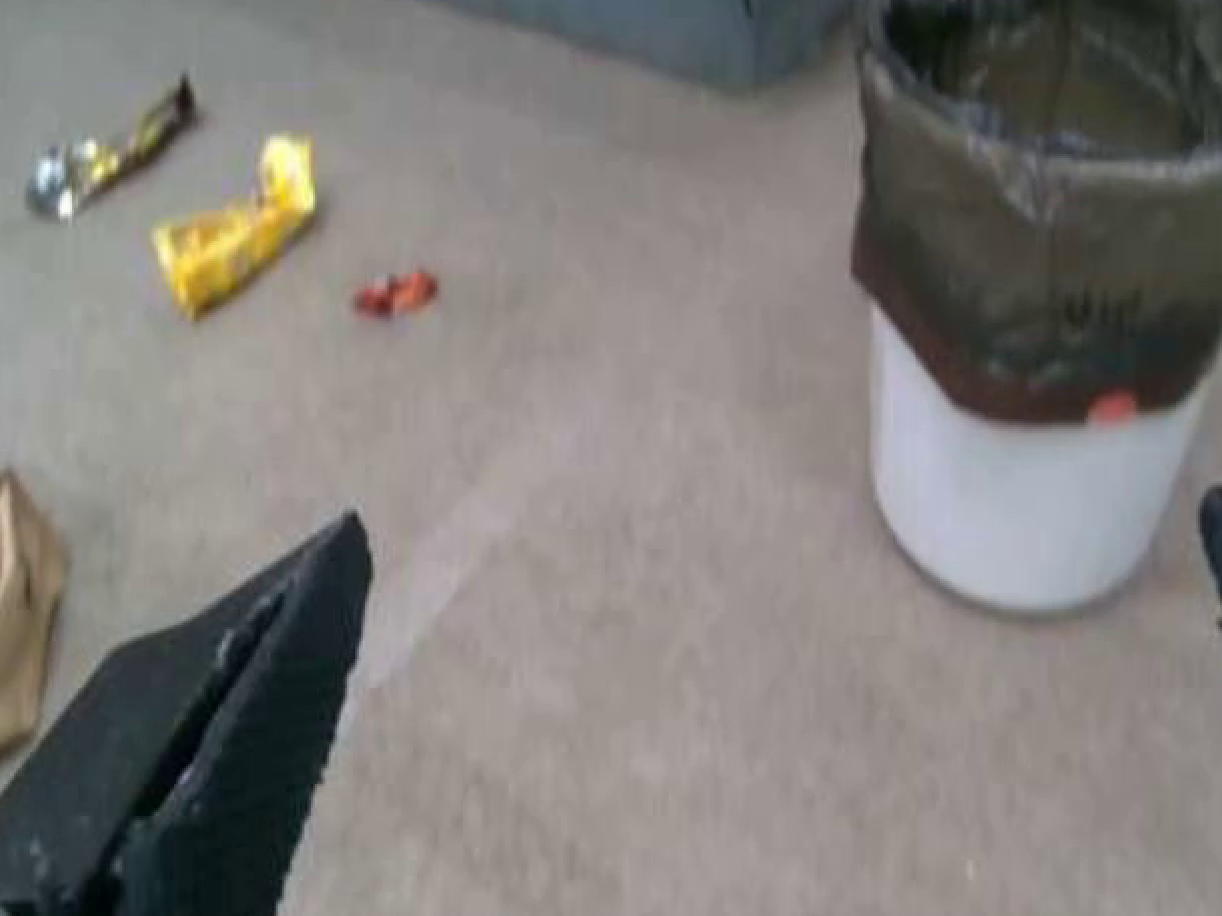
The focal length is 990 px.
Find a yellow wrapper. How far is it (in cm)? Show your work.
Location: (212, 254)
Endpoints: (167, 282), (312, 166)
Size in the image = √((312 − 167)² + (282 − 166)²) = 186 px
Actual size ≈ 16.9 cm
Depth = focal length × actual size ÷ size in the image = 990 × 16.9 ÷ 186 = 90.0 cm
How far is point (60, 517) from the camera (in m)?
0.729
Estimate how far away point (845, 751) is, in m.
0.574
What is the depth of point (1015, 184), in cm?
47.2
